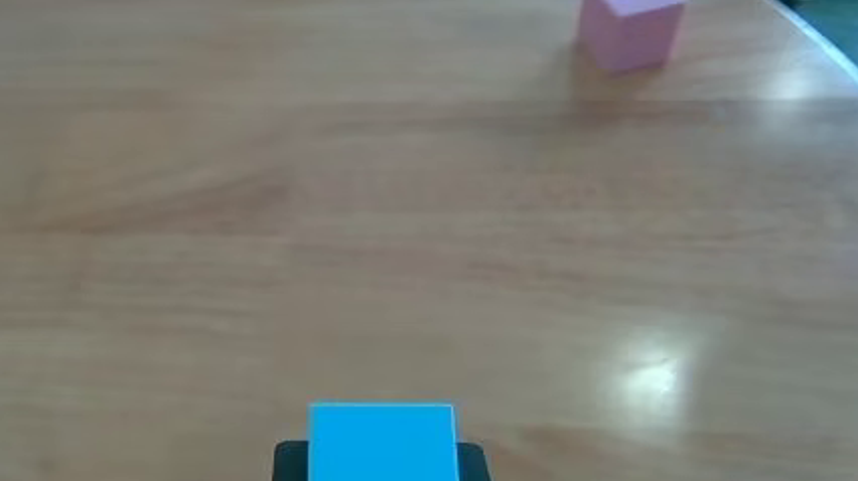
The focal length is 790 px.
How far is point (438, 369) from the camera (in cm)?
25.6
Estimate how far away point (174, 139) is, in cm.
34.0
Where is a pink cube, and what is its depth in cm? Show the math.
Position in the image: (631, 9)
Endpoints: (581, 19), (679, 19)
Size in the image = 679 - 581 = 98 px
Physical size ≈ 3.9 cm
Depth = focal length · physical size / size in the image = 790 · 3.9 / 98 = 31.4 cm
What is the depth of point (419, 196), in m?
0.306
